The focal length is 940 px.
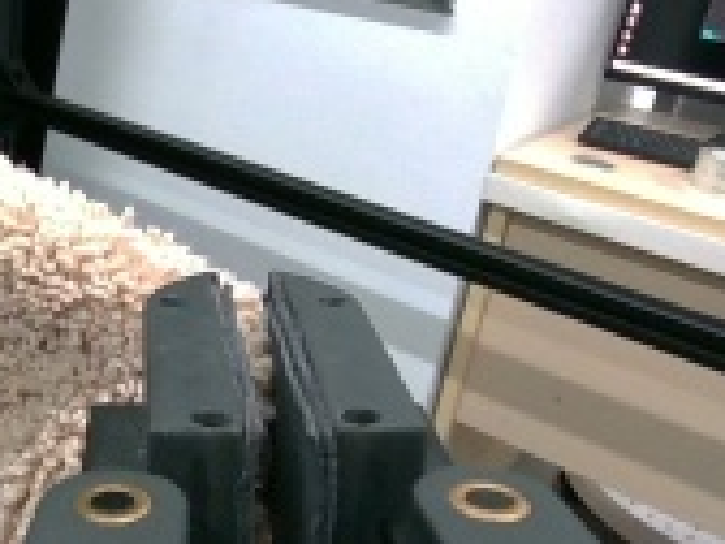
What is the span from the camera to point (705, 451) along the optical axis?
1.346 metres

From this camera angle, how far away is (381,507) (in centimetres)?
8.1

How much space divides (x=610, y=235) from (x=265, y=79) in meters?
0.546

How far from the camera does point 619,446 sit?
140.0cm

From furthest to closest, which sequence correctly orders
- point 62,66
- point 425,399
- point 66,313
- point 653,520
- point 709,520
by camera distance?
point 653,520, point 62,66, point 425,399, point 709,520, point 66,313

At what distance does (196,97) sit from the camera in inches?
59.44

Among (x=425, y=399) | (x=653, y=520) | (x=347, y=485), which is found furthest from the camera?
(x=653, y=520)

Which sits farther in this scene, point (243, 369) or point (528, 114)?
point (528, 114)

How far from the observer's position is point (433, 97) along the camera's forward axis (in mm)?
1341

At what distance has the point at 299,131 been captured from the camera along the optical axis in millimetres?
1442

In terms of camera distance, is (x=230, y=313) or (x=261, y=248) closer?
(x=230, y=313)

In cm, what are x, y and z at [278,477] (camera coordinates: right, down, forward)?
(-0.8, 2.0, 9.1)

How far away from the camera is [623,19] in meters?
1.632

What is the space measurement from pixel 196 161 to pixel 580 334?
0.588m

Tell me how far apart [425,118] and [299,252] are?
0.311 m

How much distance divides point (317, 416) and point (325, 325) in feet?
0.056

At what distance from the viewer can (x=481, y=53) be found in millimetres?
1300

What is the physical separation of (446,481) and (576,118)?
161.3cm

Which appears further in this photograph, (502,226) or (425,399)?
(425,399)

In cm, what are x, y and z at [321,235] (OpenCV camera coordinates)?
(-6.9, -5.7, 149.5)

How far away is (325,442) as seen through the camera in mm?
81

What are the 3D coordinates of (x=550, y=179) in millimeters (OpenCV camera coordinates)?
(238, -121, 1318)
